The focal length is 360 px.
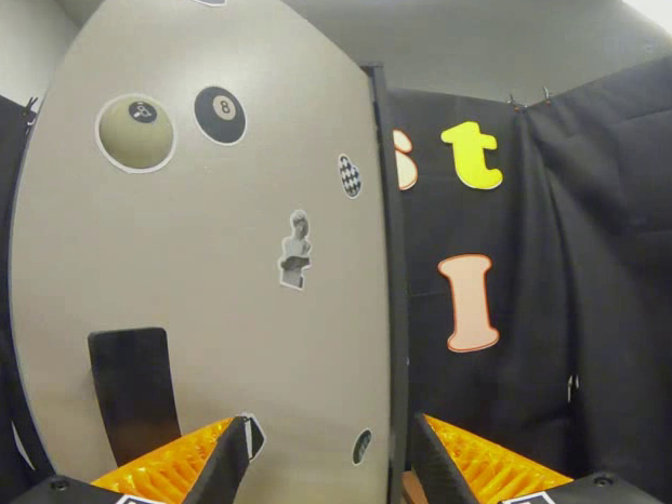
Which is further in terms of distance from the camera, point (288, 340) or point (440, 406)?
point (440, 406)

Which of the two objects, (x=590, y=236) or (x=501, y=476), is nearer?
(x=501, y=476)

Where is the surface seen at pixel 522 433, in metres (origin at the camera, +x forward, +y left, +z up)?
(0.789, -0.564, -0.596)

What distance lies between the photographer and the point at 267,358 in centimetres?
20.1

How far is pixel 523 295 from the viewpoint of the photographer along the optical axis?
2.816 feet

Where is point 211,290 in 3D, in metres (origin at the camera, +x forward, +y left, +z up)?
(0.173, 0.066, -0.022)

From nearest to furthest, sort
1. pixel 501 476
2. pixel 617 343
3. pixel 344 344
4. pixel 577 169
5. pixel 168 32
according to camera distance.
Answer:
pixel 501 476 < pixel 168 32 < pixel 344 344 < pixel 617 343 < pixel 577 169

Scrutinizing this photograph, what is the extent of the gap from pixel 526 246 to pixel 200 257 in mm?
946

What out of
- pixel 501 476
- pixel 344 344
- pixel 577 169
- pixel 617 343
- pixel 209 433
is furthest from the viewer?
pixel 577 169

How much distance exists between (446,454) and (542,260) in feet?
3.103

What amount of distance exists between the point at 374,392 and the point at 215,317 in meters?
0.212

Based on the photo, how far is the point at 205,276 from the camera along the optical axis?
0.561ft

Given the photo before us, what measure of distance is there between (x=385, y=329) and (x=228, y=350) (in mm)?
206

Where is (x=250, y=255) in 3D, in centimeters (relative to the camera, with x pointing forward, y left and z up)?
(20.2, 5.1, -0.2)

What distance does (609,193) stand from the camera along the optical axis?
71.6cm

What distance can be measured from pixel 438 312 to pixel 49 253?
83.6 centimetres

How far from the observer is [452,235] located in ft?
2.896

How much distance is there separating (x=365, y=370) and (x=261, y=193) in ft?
0.669

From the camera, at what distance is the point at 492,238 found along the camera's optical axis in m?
0.896

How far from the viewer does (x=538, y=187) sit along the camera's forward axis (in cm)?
91.9

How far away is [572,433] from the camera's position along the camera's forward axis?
67.4 cm

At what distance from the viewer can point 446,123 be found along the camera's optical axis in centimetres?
97.8
